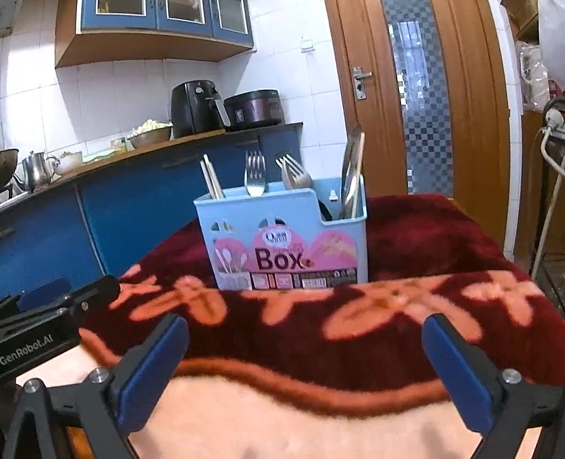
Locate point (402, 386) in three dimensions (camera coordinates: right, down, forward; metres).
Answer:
(0.080, 0.108, 0.160)

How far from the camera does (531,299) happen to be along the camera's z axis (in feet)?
0.614

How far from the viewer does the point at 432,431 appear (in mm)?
120

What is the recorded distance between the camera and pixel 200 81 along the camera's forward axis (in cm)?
115.1

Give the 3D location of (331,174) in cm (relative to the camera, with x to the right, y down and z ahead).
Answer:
(27.7, -31.6, 158.9)

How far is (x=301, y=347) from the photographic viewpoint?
0.221 meters

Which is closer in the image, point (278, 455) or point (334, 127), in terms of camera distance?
point (278, 455)

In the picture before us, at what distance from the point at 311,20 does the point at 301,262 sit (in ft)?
5.061

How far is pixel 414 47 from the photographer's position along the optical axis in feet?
3.562

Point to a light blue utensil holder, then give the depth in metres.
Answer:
(285, 237), 0.297 metres

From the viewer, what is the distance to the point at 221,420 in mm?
162

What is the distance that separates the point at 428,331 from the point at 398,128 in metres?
1.427

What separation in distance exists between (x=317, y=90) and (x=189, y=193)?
0.961m

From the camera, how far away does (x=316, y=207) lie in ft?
0.914

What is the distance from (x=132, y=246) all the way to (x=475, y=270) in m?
0.816

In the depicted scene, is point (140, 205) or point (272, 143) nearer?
point (140, 205)

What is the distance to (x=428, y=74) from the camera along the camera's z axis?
3.652ft

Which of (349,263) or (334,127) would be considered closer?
(349,263)
